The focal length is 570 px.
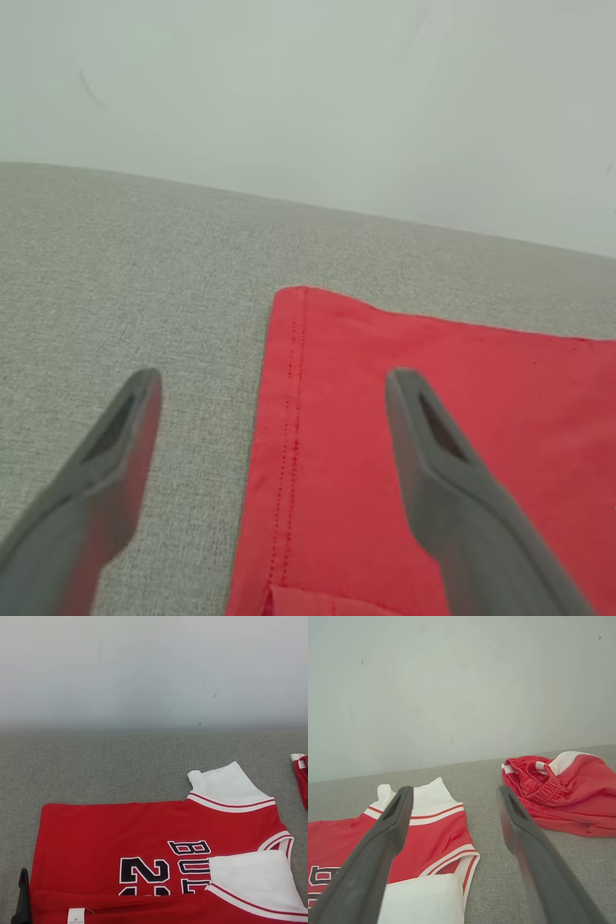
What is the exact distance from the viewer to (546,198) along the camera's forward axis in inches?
23.61

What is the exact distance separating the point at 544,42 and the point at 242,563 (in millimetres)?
530

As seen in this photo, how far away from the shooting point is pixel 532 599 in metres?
0.062

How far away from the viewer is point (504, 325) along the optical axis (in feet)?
1.008

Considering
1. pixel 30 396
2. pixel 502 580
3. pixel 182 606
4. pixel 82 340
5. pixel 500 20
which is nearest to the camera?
pixel 502 580

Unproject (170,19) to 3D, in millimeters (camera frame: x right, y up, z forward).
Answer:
(-127, 265, 510)

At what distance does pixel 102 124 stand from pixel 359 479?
0.489 metres

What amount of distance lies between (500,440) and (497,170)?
1.366 feet

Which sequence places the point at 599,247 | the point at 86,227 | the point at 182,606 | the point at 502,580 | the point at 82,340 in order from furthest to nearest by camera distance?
1. the point at 599,247
2. the point at 86,227
3. the point at 82,340
4. the point at 182,606
5. the point at 502,580

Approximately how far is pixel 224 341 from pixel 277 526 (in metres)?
0.097

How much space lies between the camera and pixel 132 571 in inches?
6.53

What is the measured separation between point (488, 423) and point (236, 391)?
10.6cm

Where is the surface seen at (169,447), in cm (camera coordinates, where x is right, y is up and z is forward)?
(-5.2, -5.2, 20.3)

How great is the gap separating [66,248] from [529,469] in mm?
256

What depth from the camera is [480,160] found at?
579 millimetres

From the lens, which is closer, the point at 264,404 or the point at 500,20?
the point at 264,404

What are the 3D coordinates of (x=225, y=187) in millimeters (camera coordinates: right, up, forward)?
(-88, 126, 591)

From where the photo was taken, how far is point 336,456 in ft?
0.687

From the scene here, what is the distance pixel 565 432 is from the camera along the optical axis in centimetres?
24.2

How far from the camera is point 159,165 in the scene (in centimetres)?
58.0

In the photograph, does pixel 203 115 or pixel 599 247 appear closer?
pixel 203 115

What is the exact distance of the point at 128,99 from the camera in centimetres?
54.6

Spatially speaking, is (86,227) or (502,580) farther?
(86,227)
